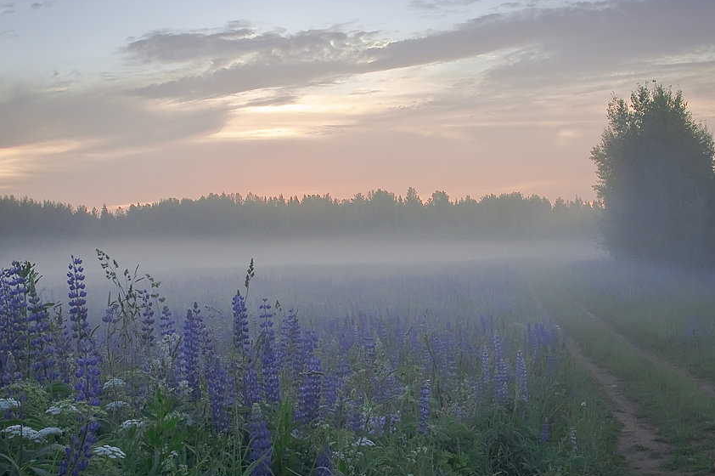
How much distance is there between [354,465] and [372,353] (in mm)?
4375

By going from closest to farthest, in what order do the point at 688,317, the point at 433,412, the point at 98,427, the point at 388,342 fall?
the point at 98,427, the point at 433,412, the point at 388,342, the point at 688,317

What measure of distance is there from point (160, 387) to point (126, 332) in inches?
33.7

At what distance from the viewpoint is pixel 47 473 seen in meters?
3.44

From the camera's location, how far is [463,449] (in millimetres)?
7035

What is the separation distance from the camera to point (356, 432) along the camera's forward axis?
18.4 ft

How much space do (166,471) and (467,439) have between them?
4.05 meters

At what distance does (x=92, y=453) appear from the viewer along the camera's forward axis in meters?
3.69

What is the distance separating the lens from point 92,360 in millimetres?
4068

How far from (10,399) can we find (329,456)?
1902 mm

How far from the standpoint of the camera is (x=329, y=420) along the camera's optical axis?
5.60 meters

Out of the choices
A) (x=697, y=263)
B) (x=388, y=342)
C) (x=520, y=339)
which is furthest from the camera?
(x=697, y=263)

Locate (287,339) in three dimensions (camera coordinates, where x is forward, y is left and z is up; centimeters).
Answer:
(708, 72, -106)

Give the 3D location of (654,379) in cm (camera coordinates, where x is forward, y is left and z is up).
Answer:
(1229, -563, -268)

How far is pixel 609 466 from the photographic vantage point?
7.78m

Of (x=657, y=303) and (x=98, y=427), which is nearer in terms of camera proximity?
(x=98, y=427)

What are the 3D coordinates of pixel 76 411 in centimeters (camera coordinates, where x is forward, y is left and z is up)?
(378, 152, -95)

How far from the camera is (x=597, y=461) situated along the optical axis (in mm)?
7719

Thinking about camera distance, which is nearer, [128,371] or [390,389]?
[128,371]

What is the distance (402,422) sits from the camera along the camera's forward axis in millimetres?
6897

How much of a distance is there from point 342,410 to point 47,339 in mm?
2296

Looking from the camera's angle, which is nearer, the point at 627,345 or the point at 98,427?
the point at 98,427

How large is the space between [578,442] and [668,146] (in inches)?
1380
